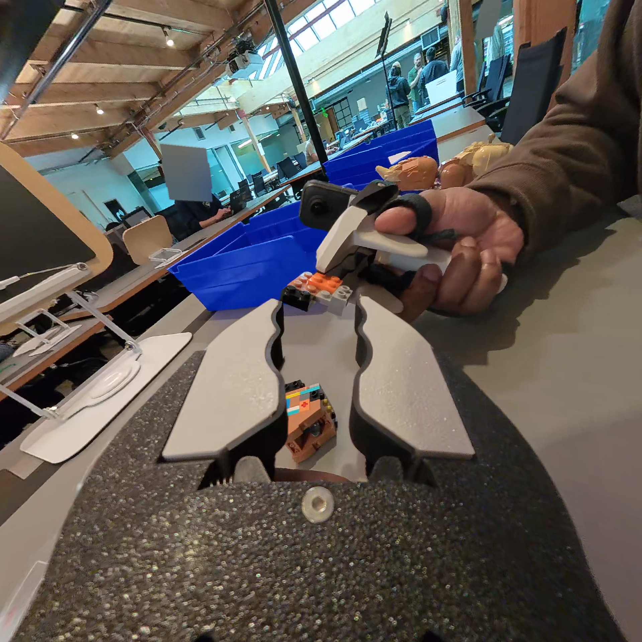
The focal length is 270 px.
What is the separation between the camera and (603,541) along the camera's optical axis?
115 millimetres

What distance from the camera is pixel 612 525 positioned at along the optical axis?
0.117 m

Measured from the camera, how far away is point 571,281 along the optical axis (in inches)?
9.28

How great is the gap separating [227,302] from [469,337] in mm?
385

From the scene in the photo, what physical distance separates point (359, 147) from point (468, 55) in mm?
4875

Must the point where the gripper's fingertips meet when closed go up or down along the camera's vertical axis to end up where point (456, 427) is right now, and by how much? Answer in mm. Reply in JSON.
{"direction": "down", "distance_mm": 36}

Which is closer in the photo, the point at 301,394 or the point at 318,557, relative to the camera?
the point at 318,557

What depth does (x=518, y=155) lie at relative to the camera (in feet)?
0.857

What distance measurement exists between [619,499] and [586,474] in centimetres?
1.3

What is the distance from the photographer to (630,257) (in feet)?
0.760

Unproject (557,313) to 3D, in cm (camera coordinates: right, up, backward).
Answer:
(18.9, 0.6, -21.5)

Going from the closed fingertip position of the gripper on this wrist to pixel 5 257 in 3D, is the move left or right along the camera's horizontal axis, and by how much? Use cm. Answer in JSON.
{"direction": "left", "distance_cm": 42.7}

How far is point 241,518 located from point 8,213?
571mm

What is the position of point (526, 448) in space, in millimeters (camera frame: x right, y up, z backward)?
(48, -30, -63)

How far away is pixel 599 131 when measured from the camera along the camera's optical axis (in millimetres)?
241

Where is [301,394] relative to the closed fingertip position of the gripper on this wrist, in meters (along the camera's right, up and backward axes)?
(-0.014, -0.065, -0.060)

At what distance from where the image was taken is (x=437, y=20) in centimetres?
482.7

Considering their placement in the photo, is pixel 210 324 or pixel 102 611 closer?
pixel 102 611

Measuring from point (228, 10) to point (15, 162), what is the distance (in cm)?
652.6

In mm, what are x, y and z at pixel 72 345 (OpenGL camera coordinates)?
(-1205, -118, -1307)

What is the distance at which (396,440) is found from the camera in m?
0.065

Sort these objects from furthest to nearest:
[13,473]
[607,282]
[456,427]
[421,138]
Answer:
1. [421,138]
2. [13,473]
3. [607,282]
4. [456,427]

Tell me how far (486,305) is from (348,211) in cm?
12.8

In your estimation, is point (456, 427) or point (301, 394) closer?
point (456, 427)

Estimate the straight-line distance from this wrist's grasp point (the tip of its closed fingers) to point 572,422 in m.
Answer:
0.159

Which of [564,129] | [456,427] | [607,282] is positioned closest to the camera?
[456,427]

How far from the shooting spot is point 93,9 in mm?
2913
